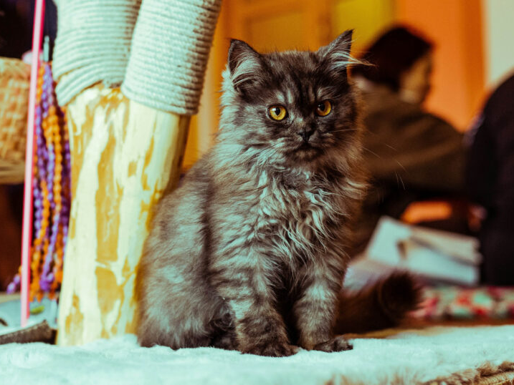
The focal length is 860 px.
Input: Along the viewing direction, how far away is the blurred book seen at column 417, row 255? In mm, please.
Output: Around 1639 mm.
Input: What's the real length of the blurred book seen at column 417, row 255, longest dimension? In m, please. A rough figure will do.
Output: Around 0.24 m.
